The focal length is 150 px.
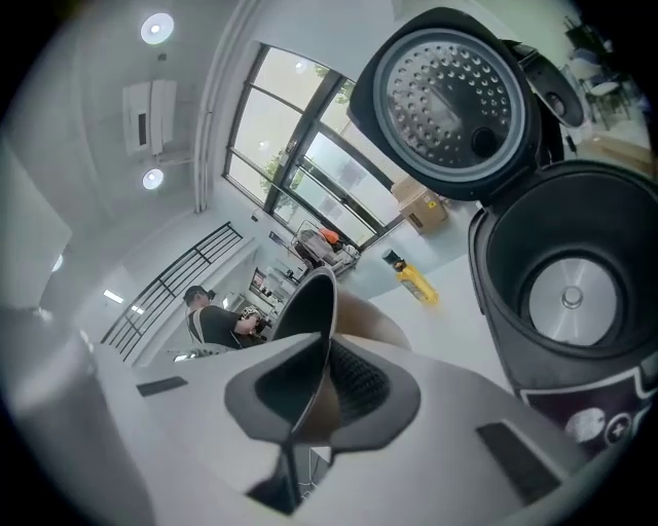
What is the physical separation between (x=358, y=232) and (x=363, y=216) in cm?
42.2

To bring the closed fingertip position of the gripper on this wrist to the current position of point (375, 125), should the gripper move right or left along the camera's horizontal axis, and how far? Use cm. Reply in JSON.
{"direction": "right", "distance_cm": 7.2}

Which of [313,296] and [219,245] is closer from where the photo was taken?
[313,296]

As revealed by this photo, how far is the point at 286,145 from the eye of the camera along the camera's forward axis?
2.646 metres

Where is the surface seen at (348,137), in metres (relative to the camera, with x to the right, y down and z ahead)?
(0.312, -2.101, 2.234)

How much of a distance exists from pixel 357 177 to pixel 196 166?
392.1 centimetres

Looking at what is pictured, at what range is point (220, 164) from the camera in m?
3.331

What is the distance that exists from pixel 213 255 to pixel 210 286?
38.87 inches

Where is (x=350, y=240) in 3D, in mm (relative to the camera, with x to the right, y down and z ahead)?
(480, -457, 3617)

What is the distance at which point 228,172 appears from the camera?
3.588 m

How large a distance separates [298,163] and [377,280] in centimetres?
272.0

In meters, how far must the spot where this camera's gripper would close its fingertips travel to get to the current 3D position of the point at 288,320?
0.191

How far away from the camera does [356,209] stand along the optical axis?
305.2 centimetres

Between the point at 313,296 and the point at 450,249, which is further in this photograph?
the point at 450,249

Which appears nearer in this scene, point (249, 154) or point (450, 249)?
point (450, 249)

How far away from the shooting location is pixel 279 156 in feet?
9.413

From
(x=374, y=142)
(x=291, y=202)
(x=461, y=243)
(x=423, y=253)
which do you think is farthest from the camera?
(x=291, y=202)

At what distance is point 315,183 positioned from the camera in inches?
118.69

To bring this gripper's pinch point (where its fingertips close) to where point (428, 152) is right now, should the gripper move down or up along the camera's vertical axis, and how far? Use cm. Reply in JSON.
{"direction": "up", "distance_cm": 21.6}

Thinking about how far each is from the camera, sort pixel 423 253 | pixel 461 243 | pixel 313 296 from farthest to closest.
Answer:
pixel 423 253
pixel 461 243
pixel 313 296

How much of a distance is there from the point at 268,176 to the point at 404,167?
388.0 cm

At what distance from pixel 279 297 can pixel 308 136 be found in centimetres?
476.6

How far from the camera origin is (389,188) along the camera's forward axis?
2543 mm

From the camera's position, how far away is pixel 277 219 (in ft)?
13.154

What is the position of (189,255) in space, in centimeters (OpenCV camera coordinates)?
(-386.5, -13.8, 344.1)

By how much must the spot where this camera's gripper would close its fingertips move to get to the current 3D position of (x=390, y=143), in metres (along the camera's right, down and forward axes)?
(0.096, -0.225, 0.081)

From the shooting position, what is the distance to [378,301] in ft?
1.974
